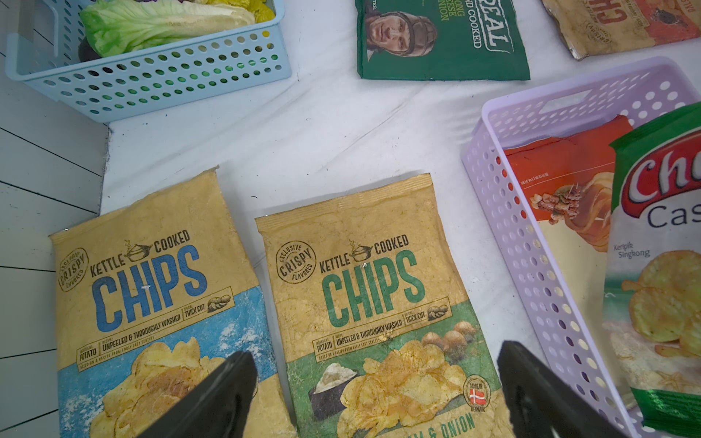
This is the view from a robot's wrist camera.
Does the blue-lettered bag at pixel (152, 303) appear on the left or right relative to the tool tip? Left.
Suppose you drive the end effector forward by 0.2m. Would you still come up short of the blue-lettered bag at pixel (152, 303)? no
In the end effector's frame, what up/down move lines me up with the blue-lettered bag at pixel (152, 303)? 0.105m down.
